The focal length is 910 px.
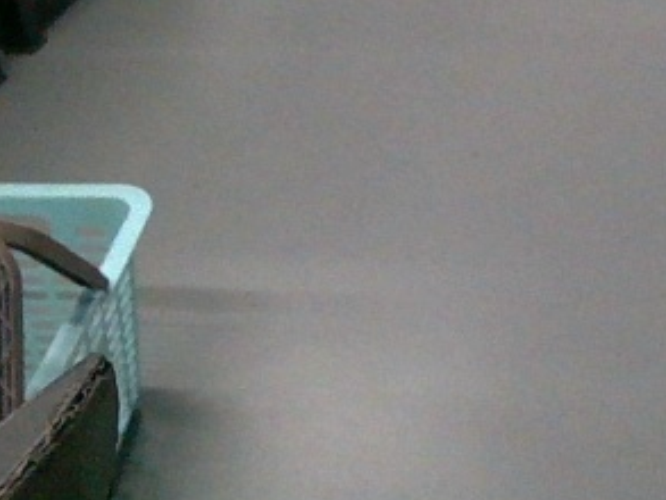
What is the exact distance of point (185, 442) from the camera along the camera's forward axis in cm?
79.4

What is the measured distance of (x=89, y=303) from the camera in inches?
24.12

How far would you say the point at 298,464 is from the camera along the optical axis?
76.8 cm

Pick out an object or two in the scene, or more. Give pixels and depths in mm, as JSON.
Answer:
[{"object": "basket", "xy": [121, 230], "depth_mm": 649}]

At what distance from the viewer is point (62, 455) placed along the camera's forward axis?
8.9 centimetres

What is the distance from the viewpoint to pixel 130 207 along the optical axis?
0.679 m

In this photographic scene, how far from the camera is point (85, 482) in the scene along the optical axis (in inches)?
3.71
